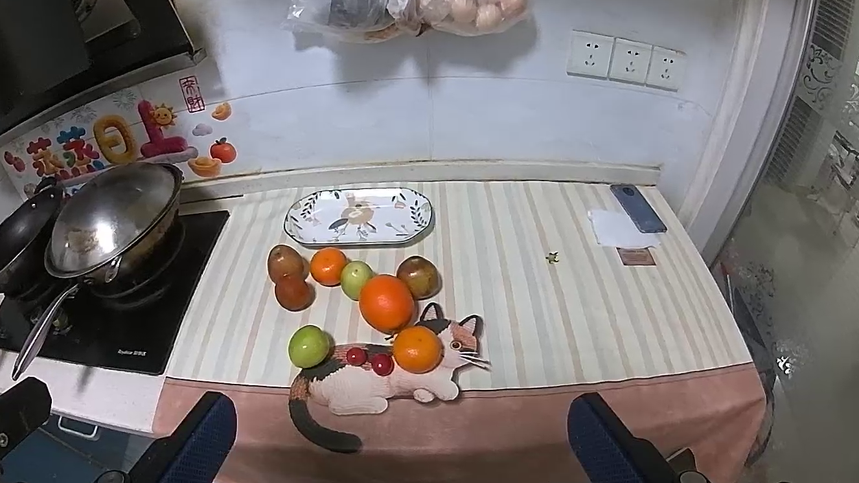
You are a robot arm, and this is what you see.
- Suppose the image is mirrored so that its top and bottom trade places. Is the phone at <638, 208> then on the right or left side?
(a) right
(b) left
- (a)
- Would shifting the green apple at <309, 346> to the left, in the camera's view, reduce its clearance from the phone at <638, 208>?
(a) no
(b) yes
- (a)
